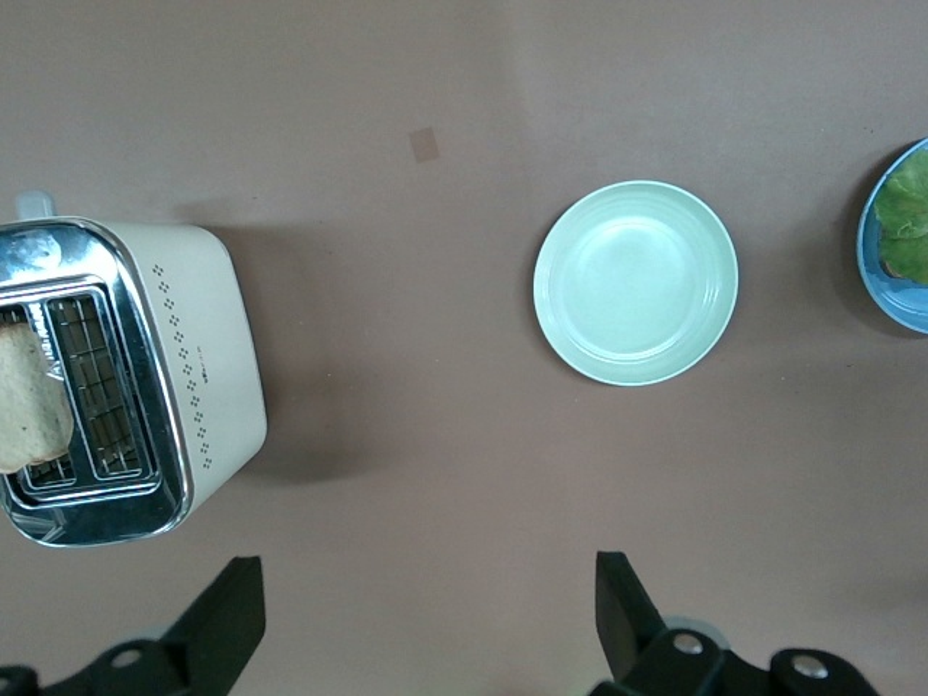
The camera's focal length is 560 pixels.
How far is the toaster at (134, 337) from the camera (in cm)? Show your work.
Physical span ≈ 24.5 cm
Endpoints: (134, 224), (134, 540)
Span in the image = 540 − 224 = 316 px
Depth = focal length × physical span ÷ span in the image = 560 × 24.5 ÷ 316 = 43.4 cm
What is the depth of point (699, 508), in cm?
61.7
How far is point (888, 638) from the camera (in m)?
0.643
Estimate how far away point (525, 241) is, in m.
0.567
